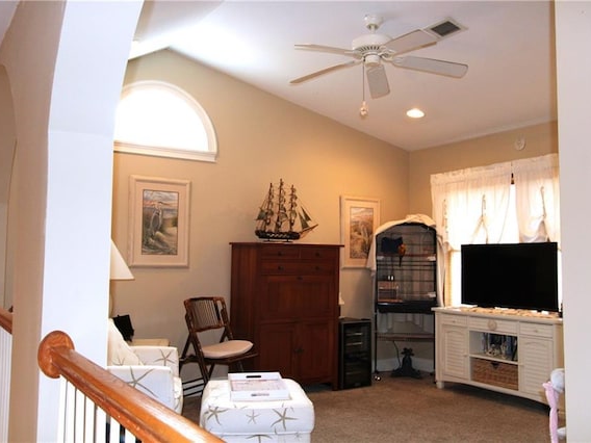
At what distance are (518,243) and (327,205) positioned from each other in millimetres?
2012

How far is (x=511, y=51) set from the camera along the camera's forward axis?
409 centimetres

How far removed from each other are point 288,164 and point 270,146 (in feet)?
0.97

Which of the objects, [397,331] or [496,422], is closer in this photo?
[496,422]

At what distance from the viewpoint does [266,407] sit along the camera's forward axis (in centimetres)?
285

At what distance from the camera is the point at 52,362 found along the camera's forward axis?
166cm

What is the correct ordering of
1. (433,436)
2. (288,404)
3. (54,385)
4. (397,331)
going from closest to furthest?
1. (54,385)
2. (288,404)
3. (433,436)
4. (397,331)

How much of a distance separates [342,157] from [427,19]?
2.56 meters

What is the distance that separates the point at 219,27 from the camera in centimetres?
428

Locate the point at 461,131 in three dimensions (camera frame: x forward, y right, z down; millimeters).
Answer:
(5873, 1808, -981)

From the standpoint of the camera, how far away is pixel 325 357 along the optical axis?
531cm

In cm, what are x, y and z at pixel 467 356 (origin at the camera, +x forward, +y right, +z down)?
(524, 167, 131)

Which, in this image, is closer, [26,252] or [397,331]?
[26,252]

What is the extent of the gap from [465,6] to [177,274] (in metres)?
3.28

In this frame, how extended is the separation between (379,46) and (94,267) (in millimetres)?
2259

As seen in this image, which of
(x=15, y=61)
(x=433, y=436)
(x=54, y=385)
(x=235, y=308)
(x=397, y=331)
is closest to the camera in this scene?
(x=54, y=385)

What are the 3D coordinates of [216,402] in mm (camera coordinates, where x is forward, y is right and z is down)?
(2882, -424, 979)

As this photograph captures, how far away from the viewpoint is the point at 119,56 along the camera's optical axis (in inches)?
68.1

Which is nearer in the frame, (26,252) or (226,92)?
(26,252)

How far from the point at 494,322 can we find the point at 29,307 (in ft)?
14.0

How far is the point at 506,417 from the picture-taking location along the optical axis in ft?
14.7

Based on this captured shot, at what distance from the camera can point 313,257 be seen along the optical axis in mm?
5293

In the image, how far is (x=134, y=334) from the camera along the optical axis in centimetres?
475
